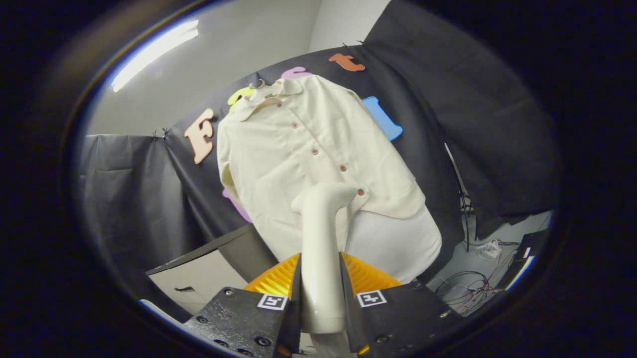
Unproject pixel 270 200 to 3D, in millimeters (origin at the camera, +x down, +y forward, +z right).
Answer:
(39, 366, -119)

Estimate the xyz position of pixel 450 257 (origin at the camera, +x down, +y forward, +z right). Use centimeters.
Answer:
(55.7, 73.3, 87.0)

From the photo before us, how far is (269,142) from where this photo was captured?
1.283ft

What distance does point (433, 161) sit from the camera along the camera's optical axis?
0.726 metres

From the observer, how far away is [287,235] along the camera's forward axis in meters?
0.351

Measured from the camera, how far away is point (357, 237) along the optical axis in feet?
1.161

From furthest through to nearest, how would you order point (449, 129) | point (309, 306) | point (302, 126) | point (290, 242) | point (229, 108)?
point (229, 108) → point (449, 129) → point (302, 126) → point (290, 242) → point (309, 306)

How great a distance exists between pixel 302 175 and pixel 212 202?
2.265 ft

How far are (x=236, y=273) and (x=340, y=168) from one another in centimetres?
33.3

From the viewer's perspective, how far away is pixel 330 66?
784mm

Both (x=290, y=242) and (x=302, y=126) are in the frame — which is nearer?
(x=290, y=242)

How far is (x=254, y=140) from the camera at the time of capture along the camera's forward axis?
15.52 inches

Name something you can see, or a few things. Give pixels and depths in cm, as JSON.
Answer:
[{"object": "cream plastic garment steamer", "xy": [321, 248], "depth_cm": 12.0}]

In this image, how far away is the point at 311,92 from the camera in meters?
0.425

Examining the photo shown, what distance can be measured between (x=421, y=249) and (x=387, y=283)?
34.5 cm

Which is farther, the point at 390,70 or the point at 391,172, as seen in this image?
the point at 390,70

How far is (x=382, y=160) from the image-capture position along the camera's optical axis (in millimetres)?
367

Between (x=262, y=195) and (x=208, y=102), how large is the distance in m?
1.025
